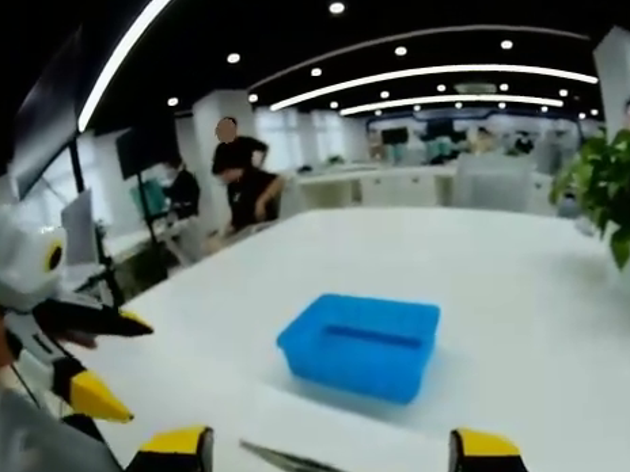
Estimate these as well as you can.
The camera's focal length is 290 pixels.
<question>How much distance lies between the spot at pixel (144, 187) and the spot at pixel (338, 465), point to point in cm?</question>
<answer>190.6 centimetres</answer>
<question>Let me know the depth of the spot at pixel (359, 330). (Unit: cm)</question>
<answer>38.2 centimetres</answer>
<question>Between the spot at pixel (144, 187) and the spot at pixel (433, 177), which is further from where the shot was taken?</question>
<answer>the spot at pixel (433, 177)</answer>
